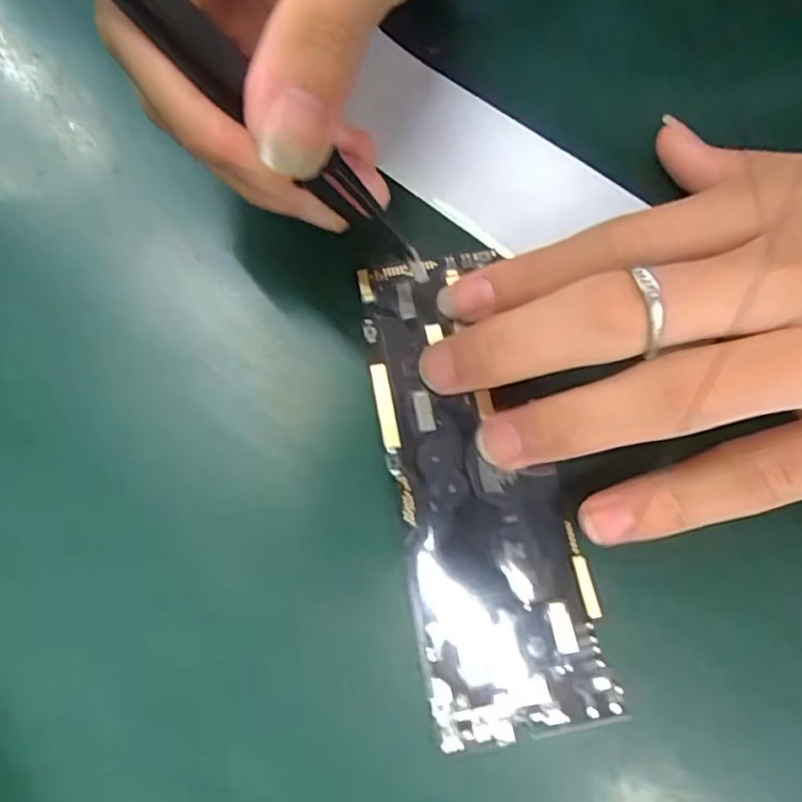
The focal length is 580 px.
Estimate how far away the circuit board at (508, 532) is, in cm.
15.8
